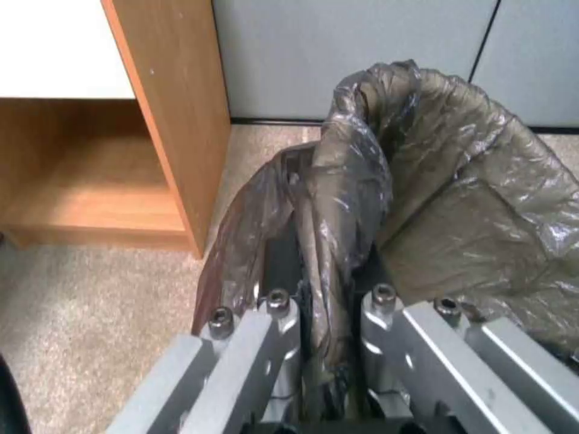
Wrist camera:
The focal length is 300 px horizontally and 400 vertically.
distance camera to point column 462, row 51: 23.0 inches.
closer: point column 79, row 208 or point column 114, row 128: Point column 79, row 208.
point column 303, row 96 range from camera: 27.3 inches.
